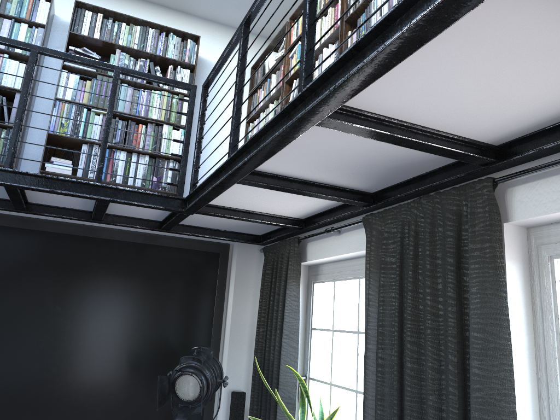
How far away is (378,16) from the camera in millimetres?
2648

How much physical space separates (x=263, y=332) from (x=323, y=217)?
113 centimetres

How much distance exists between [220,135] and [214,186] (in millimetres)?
1974

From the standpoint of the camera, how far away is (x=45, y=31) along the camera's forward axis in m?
3.74

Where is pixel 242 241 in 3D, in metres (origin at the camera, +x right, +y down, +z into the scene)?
(-0.33, 0.44, 4.23)

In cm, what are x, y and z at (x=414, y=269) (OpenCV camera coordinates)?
(63, 37, 225)

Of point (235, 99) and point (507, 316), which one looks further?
point (235, 99)

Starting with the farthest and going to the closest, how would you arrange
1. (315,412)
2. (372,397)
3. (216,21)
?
(216,21)
(315,412)
(372,397)

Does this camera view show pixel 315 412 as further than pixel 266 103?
No

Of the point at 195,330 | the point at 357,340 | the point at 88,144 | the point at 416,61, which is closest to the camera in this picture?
the point at 416,61

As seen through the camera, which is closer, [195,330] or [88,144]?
[88,144]

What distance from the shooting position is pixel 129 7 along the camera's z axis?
438cm

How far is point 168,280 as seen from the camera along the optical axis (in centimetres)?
410

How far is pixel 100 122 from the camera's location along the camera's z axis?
3771 mm

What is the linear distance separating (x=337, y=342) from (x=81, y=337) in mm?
1982

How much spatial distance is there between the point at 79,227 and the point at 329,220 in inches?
82.0

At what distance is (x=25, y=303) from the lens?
3.65 m

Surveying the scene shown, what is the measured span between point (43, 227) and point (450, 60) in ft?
11.3

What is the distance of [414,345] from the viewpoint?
217 cm

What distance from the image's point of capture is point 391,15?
47.4 inches

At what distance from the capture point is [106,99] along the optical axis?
3827 millimetres

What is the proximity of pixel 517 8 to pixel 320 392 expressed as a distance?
2870 mm

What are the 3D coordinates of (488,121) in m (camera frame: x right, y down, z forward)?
(0.75, -0.25, 1.74)
